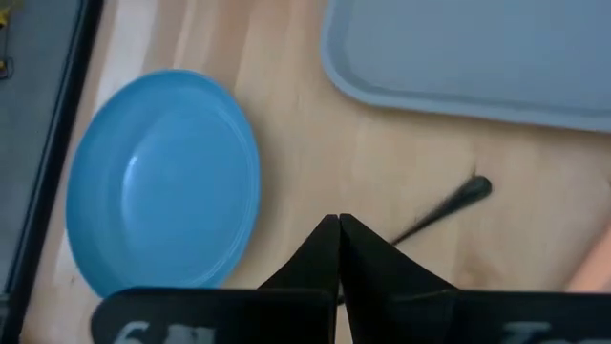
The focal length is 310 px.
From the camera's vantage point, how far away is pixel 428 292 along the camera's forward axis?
5.6cm

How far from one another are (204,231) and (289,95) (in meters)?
0.163

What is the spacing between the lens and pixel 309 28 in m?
0.314

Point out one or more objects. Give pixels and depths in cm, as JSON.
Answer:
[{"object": "spoon", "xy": [449, 204], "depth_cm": 24.7}]

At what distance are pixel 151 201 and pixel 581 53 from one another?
41.6 centimetres

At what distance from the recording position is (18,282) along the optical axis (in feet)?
1.293

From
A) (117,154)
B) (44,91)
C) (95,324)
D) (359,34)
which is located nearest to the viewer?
(95,324)

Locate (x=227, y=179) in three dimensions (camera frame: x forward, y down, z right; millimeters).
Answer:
(314, 4, -82)

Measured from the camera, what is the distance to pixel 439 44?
0.266 m

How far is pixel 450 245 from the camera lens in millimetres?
243

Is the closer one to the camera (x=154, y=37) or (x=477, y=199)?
(x=477, y=199)

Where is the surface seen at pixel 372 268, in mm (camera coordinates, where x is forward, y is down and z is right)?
(67, 20, 14)

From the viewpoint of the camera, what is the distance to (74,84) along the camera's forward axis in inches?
16.47

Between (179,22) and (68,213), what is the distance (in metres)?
0.258

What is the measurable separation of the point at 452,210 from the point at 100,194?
1.241 feet

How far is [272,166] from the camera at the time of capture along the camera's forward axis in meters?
0.304

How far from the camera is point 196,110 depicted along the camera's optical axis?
336mm

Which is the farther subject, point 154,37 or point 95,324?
point 154,37
